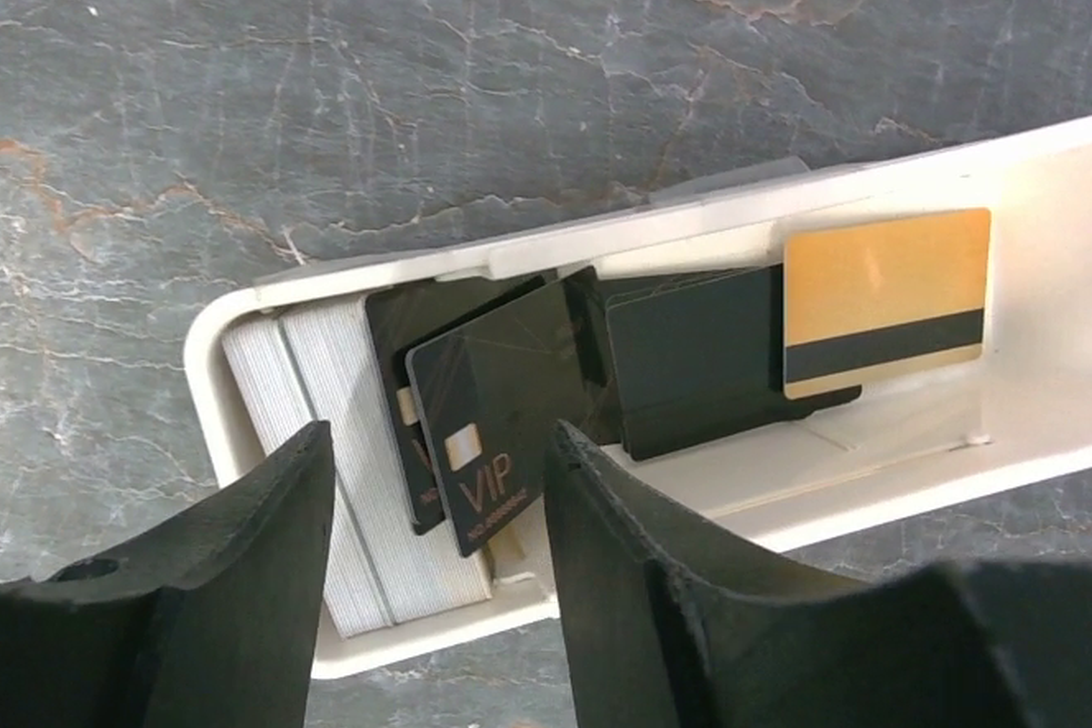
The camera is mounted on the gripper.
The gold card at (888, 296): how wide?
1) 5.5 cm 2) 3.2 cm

1) 5.5 cm

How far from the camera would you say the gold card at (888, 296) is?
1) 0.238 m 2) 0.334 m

1) 0.238 m

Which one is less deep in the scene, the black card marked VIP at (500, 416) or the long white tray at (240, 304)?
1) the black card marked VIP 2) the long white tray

2) the long white tray

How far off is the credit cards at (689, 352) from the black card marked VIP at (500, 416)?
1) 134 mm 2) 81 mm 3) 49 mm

2) 81 mm

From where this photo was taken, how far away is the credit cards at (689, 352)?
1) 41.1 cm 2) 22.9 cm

2) 22.9 cm

